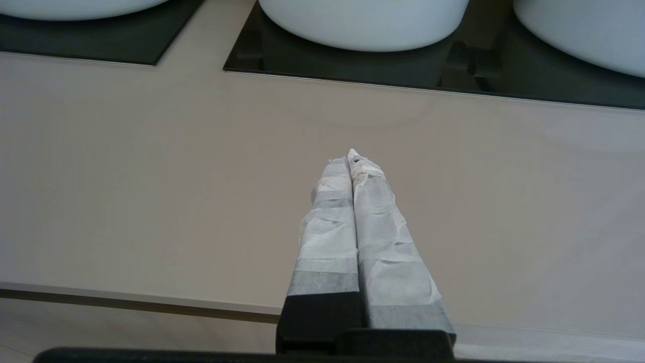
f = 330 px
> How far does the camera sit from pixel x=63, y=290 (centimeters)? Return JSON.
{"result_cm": 23.8}
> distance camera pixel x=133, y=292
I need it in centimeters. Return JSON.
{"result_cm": 23.7}
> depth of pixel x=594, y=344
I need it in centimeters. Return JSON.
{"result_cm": 23.0}
